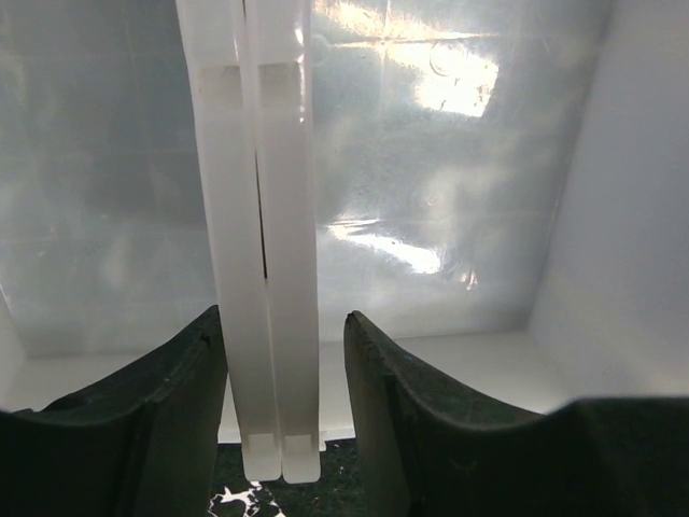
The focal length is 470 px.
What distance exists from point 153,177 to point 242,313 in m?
0.085

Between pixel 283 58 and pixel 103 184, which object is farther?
pixel 103 184

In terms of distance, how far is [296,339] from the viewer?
0.340ft

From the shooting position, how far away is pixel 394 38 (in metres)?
0.148

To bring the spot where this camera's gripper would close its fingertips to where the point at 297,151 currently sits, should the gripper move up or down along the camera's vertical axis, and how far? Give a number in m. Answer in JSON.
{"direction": "up", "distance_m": 0.039}

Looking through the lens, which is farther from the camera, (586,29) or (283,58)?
(586,29)

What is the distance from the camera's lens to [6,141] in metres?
0.145

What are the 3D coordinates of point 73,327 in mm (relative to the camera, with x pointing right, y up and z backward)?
(-114, -29, -184)

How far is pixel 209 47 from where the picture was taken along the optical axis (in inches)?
2.94

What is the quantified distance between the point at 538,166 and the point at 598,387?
3.23 inches

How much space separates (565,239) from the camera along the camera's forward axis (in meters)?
0.188

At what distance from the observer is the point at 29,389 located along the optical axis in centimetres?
17.7

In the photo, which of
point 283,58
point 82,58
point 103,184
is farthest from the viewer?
point 103,184

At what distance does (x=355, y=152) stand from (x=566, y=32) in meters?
0.076

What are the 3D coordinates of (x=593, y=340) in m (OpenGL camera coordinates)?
(0.089, -0.030, -0.177)

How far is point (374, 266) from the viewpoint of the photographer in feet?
0.624

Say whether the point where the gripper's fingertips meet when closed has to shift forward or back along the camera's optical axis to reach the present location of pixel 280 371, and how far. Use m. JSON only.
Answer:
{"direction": "back", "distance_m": 0.041}

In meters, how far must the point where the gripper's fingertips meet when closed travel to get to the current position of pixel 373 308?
0.061

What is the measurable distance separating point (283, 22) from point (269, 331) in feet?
0.201

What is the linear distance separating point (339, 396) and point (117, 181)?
116 millimetres

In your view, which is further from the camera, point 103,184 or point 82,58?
point 103,184

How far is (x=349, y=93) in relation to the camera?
0.506 ft

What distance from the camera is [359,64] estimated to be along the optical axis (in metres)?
0.150

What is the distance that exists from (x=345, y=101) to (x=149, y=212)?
0.080m

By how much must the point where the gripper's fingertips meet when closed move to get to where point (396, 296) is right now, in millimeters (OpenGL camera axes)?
(41, 3, -51)

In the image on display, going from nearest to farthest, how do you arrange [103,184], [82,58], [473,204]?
[82,58] → [103,184] → [473,204]

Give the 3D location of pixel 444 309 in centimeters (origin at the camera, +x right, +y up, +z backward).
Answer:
(4.2, -2.2, -20.6)
